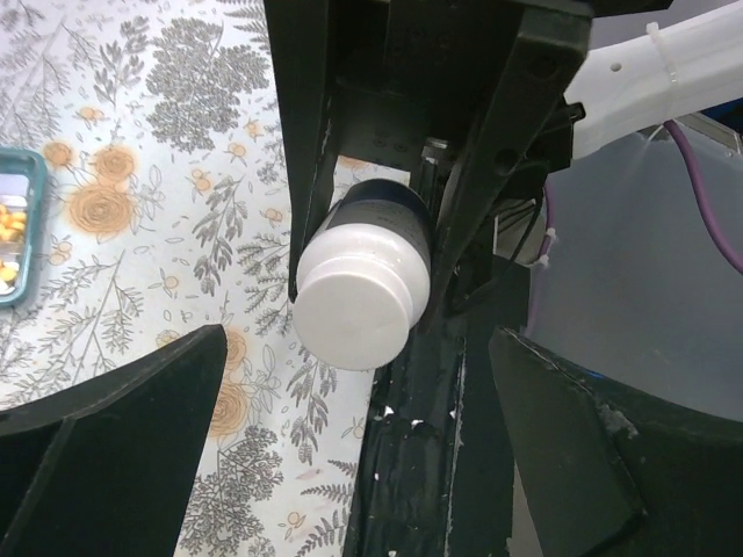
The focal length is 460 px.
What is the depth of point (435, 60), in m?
0.158
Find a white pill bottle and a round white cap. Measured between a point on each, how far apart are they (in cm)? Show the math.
White pill bottle: pixel (365, 266), depth: about 14.3 cm
Round white cap: pixel (352, 306), depth: about 14.5 cm
Offset across the image: about 1.3 cm
Depth offset = 14.5 - 14.3 = 0.2 cm
Total distance = sqrt(offset across the image^2 + depth offset^2) = sqrt(1.3^2 + 0.2^2) = 1.3 cm
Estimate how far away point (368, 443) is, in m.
0.342
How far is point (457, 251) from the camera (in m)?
0.175
